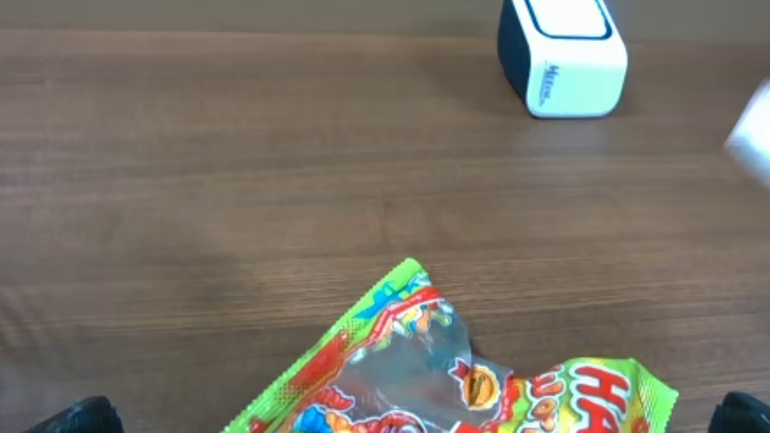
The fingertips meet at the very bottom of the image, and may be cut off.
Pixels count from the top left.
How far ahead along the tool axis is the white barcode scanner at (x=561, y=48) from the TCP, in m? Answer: 0.411
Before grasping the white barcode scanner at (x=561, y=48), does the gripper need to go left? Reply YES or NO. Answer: NO
